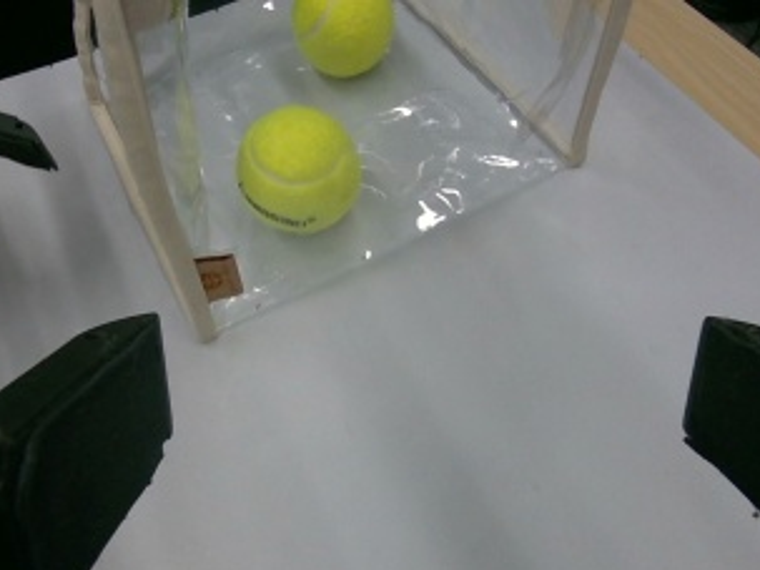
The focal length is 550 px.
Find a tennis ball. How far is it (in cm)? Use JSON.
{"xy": [297, 156], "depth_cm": 26.8}
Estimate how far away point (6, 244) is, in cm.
32.0
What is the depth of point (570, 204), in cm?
32.2
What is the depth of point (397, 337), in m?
0.285
